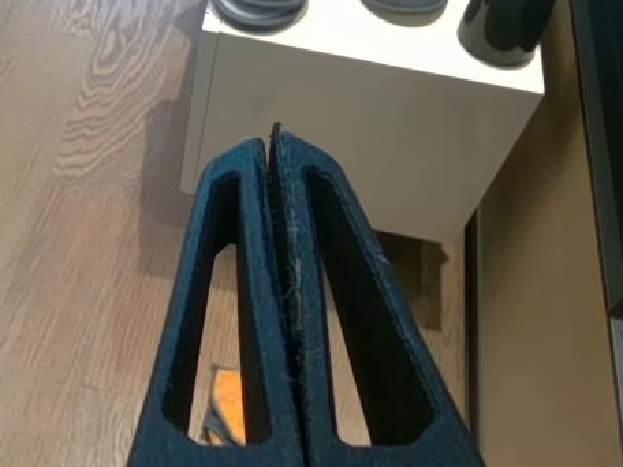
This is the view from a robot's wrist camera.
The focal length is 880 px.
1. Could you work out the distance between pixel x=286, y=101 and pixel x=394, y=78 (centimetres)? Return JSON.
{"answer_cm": 13.0}
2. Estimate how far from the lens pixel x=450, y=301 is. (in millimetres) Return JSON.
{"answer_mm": 1326}
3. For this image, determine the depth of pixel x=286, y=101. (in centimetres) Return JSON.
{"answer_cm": 103.5}
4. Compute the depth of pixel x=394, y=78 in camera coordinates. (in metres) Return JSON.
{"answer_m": 0.996}
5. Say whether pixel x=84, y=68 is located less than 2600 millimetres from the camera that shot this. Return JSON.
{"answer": true}
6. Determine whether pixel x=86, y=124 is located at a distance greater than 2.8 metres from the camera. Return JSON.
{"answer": false}
